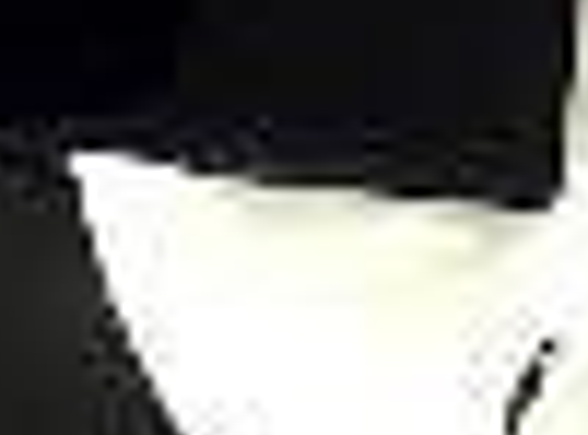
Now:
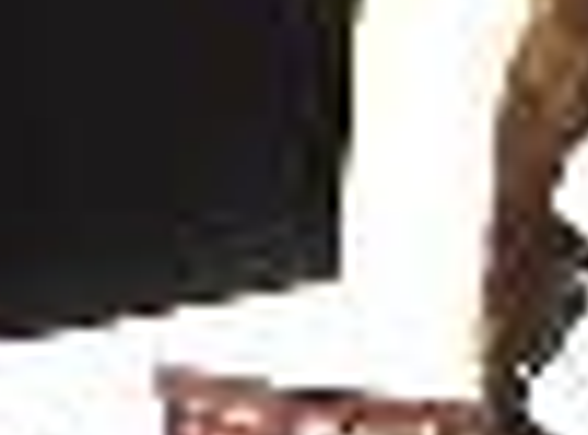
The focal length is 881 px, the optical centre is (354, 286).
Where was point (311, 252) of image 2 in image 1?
[555, 164]
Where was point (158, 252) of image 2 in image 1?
[468, 118]
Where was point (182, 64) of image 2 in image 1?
out of view
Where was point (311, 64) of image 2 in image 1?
out of view
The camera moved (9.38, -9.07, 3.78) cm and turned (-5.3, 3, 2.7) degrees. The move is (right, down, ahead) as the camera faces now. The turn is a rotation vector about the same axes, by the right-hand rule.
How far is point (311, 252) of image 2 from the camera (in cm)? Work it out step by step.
Match in image 1: (555, 164)
Lens distortion: small
With the camera's turn undone = (555, 164) rotated by (5.3, -3, -2.7) degrees = (502, 73)
Disparity in x = 502 - 311 = 191 px
Pixels from centre = 502 - 354 = 148 px
Depth = (focal length · move right - pixels from centre · move ahead) / disparity = (881 · 9.38 - 148 · 3.78) / 191 = (8263.78 - 559.44) / 191 = 7704.34 / 191 = 40.3 cm
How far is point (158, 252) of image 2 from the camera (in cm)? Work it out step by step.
Match in image 1: (468, 118)
Lens distortion: small
With the camera's turn undone = (468, 118) rotated by (5.3, -3, -2.7) degrees = (413, 29)
Disparity in x = 413 - 158 = 255 px
Pixels from centre = 413 - 354 = 59 px
Depth = (focal length · move right - pixels from centre · move ahead) / disparity = (881 · 9.38 - 59 · 3.78) / 255 = (8263.78 - 223.02) / 255 = 8040.76 / 255 = 31.5 cm
